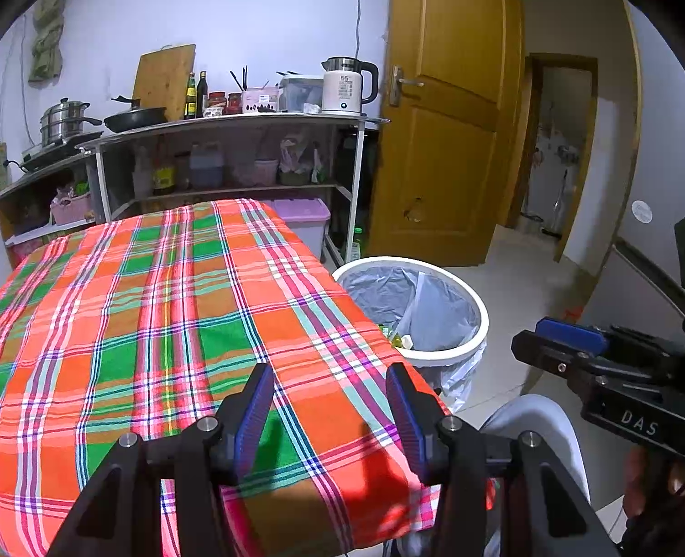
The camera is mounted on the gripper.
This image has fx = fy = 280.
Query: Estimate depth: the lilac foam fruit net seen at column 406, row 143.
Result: not visible
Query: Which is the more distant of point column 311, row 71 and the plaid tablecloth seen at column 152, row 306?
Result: point column 311, row 71
